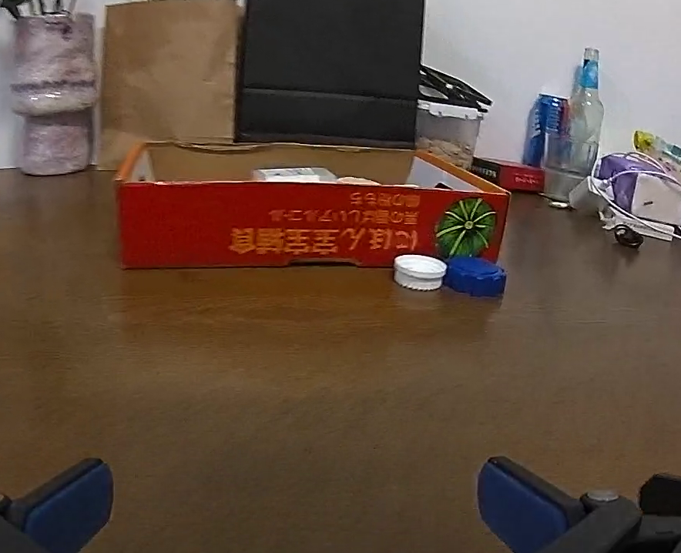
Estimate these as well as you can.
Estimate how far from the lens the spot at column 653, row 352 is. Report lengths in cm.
38.3 centimeters
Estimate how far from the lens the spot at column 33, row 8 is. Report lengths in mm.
669 millimeters
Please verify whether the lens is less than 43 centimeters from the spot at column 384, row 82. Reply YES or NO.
NO
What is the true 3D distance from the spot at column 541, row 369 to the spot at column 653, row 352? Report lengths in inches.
4.6 inches
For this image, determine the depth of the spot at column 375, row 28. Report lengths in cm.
76.1 centimeters
